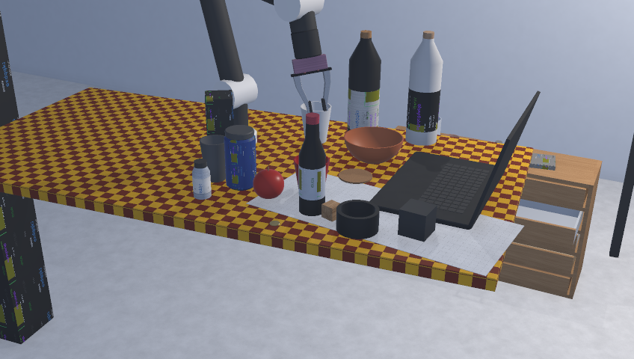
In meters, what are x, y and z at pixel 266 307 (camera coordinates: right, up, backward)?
(-0.202, -0.513, -2.871)

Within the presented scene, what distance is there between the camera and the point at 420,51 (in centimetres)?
193.0

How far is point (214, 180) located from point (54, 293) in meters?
1.507

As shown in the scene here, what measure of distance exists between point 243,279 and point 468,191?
5.098 feet

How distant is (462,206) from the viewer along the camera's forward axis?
1.640 metres

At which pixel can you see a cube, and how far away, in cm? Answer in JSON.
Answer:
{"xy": [330, 210], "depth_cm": 158.9}

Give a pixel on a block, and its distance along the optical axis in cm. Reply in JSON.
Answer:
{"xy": [417, 220], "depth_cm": 150.6}

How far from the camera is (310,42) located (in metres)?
1.724

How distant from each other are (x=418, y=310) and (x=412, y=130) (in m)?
1.085

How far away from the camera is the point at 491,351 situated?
263.3 centimetres

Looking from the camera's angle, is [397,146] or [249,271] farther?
[249,271]

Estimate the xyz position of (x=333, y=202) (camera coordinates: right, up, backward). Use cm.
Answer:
(3.6, -5.1, -161.1)

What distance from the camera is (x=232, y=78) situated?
1920mm

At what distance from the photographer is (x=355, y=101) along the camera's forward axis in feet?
6.467

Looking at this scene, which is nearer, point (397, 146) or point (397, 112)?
point (397, 146)

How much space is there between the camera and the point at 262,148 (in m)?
1.987

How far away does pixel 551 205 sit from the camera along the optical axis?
2.943 metres

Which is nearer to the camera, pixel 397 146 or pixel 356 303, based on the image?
pixel 397 146

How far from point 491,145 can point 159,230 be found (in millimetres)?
1922
